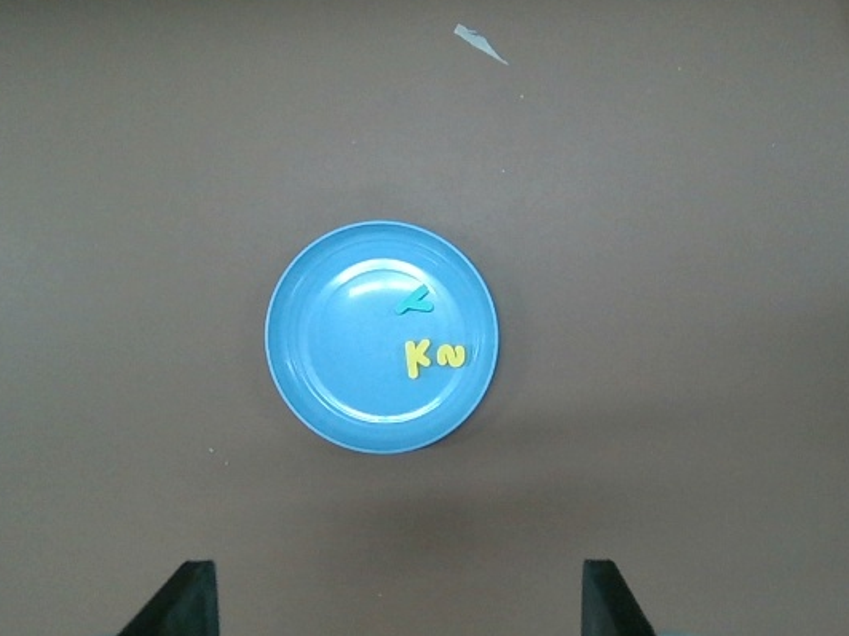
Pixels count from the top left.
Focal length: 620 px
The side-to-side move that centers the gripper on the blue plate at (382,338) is 4.1 cm to the left.
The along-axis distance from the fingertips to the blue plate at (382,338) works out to 38.0 cm.
